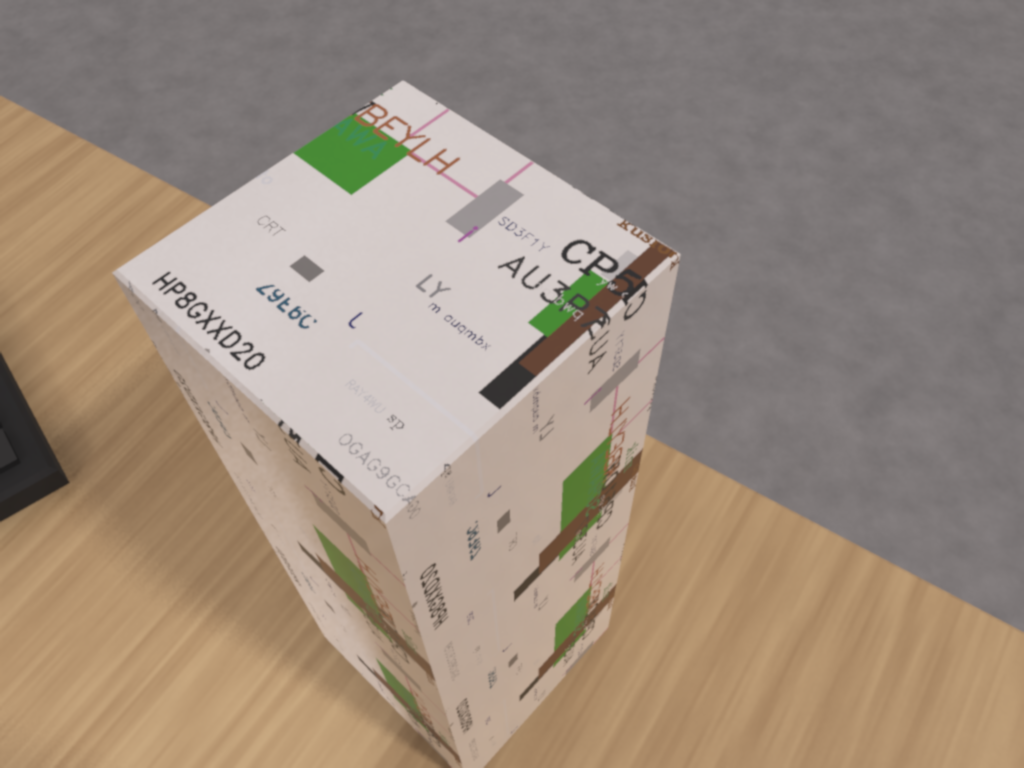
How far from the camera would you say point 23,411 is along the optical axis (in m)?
0.34

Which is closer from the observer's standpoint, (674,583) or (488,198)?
(488,198)

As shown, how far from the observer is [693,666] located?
299 mm

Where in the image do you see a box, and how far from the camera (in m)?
(424, 400), 0.136 m

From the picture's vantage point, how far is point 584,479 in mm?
186

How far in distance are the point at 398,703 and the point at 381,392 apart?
166 mm

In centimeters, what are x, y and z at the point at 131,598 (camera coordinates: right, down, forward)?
(-13.2, 7.4, 31.6)

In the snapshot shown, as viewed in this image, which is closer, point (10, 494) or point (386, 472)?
point (386, 472)

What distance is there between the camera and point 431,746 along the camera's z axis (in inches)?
11.26

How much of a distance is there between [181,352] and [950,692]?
10.31 inches

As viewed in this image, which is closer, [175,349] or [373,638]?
[175,349]

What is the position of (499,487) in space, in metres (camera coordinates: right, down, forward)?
(-0.002, 0.017, 0.151)

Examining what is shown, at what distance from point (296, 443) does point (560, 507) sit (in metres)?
0.07

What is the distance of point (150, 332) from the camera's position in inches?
6.44

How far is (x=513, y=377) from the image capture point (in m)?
0.14

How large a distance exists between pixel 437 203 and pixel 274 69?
1.88 metres

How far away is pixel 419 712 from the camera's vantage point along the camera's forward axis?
24.8 centimetres

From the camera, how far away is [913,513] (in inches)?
50.69
